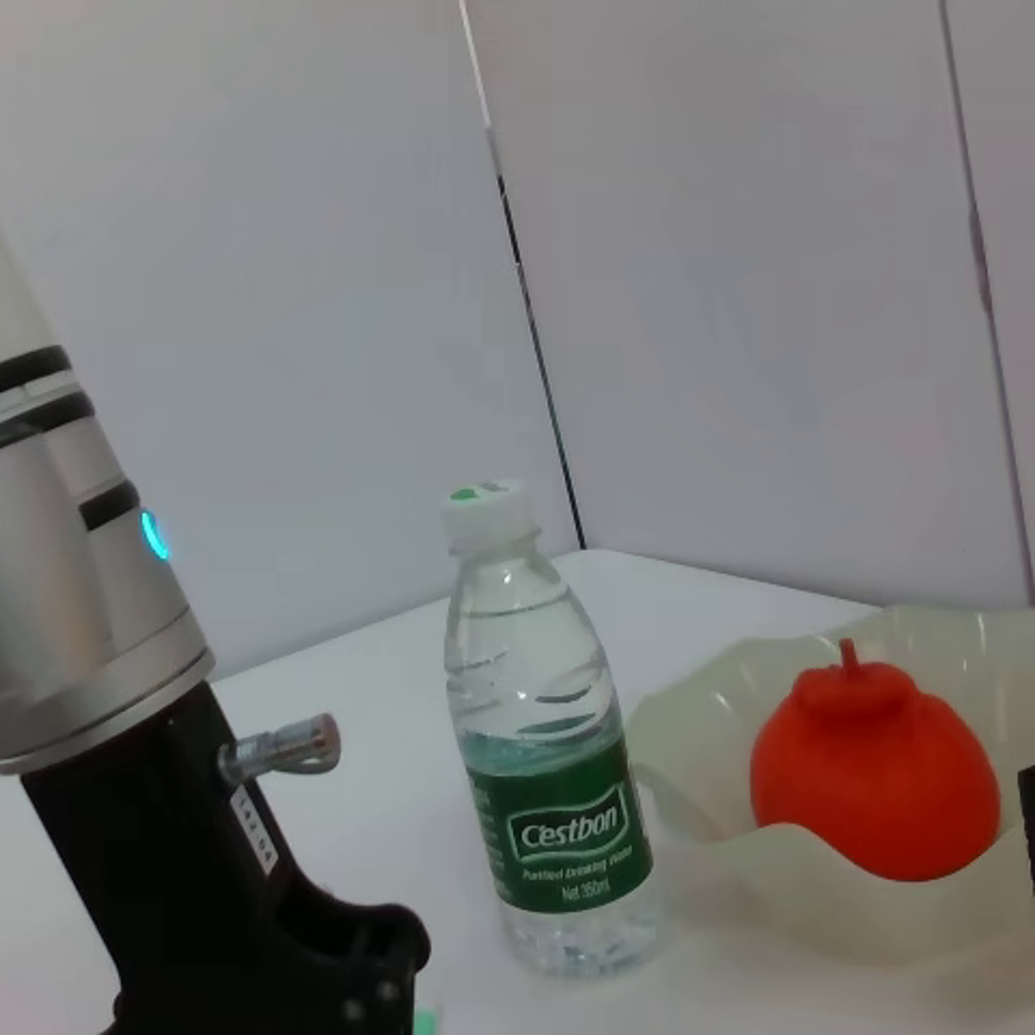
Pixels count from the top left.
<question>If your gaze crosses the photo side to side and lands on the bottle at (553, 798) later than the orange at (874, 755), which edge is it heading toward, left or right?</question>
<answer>Left</answer>
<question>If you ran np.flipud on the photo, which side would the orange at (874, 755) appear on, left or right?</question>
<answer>Right</answer>
